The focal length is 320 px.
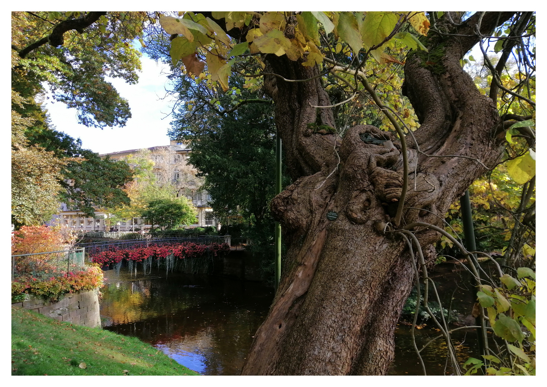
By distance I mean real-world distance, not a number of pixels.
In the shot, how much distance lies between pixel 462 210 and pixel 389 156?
1022 mm

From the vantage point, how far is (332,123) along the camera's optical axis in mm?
1882

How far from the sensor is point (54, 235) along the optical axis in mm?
6398

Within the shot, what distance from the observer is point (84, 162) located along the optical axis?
8602 millimetres

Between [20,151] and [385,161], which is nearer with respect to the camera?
[385,161]

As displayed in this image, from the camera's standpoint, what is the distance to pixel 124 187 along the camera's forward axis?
9.84m

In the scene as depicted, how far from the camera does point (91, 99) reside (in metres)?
8.23

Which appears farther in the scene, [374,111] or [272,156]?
[272,156]

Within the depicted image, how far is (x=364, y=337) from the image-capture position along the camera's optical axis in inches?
44.4

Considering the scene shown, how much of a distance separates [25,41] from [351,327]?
18.5 ft

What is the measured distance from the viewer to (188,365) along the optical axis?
4906 mm

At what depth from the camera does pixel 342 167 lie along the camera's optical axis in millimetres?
1421

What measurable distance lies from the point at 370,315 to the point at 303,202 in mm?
510

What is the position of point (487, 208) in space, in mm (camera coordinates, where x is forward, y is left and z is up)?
(5418, -3603, -250)

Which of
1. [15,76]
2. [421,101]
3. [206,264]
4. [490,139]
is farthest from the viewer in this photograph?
[206,264]

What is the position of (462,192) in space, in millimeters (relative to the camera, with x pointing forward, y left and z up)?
(1539, -905, 3)

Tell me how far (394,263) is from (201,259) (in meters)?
10.5

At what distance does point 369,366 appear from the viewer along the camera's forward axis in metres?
1.12

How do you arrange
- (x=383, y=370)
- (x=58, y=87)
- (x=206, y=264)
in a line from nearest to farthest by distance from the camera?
(x=383, y=370)
(x=58, y=87)
(x=206, y=264)

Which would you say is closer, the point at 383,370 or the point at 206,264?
the point at 383,370

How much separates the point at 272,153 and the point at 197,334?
14.3ft

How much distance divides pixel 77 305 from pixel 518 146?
6.51 meters

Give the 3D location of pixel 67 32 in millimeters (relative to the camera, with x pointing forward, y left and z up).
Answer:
(4227, 2708, 2115)
